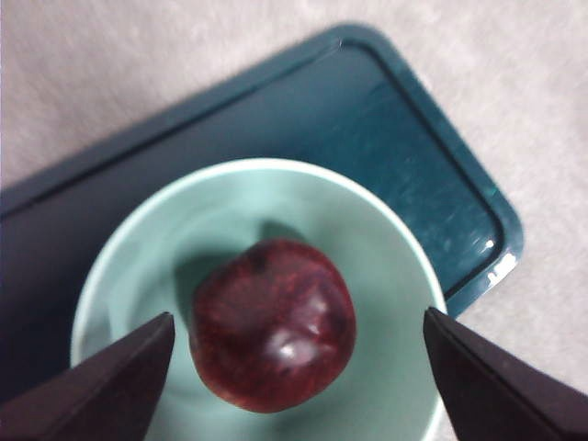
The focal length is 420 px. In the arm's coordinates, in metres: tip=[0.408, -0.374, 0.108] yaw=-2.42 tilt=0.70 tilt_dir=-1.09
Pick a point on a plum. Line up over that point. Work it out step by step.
Plum: pixel (273, 325)
Going straight down, the gripper lands at: (295, 325)
Gap right in the picture ≈ -0.008 m
Gap up in the picture ≈ 0.000 m
Picture right, in the arm's axes = (cos(yaw), sin(yaw)) = (cos(-2.42), sin(-2.42)) = (-0.751, -0.661)
Picture up, in the arm's axes = (-sin(yaw), cos(yaw)) = (0.661, -0.751)
Move = gap right · picture right + gap up · picture up = -0.008 · (-0.751, -0.661) + 0.000 · (0.661, -0.751) = (0.006, 0.005) m
New position = tip + move = (0.408, -0.374) + (0.006, 0.005) = (0.414, -0.369) m
Distance to move = √(0.006² + 0.005²) = 0.008 m
Already lined up (within 0.02 m)? 0.008 < 0.02, so yes
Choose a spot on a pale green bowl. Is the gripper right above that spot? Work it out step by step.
Pale green bowl: pixel (386, 266)
Going straight down, the gripper lands at: (295, 325)
Gap right in the picture ≈ 0.039 m
Gap up in the picture ≈ 0.024 m
Picture right, in the arm's axes = (cos(yaw), sin(yaw)) = (cos(-2.42), sin(-2.42)) = (-0.751, -0.661)
Picture up, in the arm's axes = (-sin(yaw), cos(yaw)) = (0.661, -0.751)
Move = gap right · picture right + gap up · picture up = 0.039 · (-0.751, -0.661) + 0.024 · (0.661, -0.751) = (-0.013, -0.044) m
New position = tip + move = (0.408, -0.374) + (-0.013, -0.044) = (0.395, -0.418) m
Distance to move = √((-0.013)² + (-0.044)²) = 0.046 m
Lined up (within 0.02 m)? 0.046 ≥ 0.02, so no
